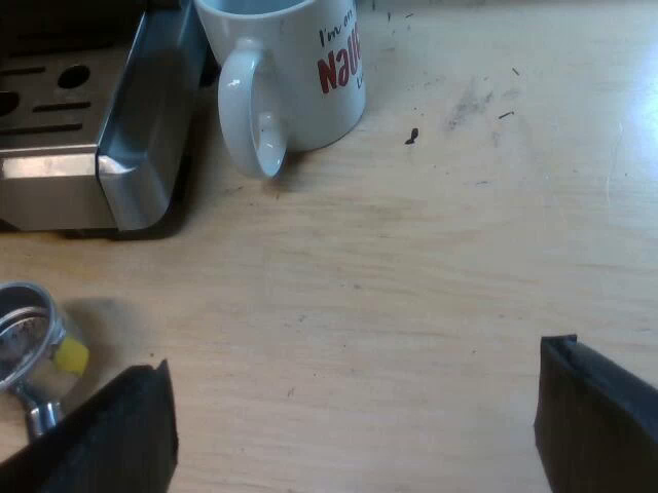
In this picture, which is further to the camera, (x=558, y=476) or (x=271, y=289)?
(x=271, y=289)

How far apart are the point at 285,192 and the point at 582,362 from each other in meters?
0.281

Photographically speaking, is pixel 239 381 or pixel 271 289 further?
pixel 271 289

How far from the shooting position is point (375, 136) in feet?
1.240

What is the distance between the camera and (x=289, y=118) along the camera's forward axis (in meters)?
0.351

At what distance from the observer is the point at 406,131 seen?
37.6cm

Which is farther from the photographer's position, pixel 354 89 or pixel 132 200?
pixel 354 89

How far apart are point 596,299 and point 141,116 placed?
0.247 metres

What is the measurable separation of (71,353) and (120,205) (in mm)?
81

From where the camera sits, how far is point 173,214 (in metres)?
0.366

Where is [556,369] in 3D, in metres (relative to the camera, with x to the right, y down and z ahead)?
(0.034, 0.017, 0.099)

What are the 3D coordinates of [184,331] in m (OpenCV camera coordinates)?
(-0.078, 0.038, 0.321)

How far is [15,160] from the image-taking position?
32.5 centimetres

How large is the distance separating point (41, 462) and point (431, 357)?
0.775 ft

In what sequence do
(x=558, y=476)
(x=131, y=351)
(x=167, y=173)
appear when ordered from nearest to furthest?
1. (x=558, y=476)
2. (x=131, y=351)
3. (x=167, y=173)

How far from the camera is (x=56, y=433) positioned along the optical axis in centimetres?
7.9

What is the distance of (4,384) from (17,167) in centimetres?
11.5

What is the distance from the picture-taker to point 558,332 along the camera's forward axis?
29.3 centimetres

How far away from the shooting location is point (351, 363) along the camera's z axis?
29.9 centimetres

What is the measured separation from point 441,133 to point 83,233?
216mm

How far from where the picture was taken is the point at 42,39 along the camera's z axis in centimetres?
37.8

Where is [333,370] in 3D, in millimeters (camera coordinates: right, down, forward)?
(-2, 53, 298)

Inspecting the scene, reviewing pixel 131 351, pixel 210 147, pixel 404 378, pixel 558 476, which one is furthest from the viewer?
pixel 210 147
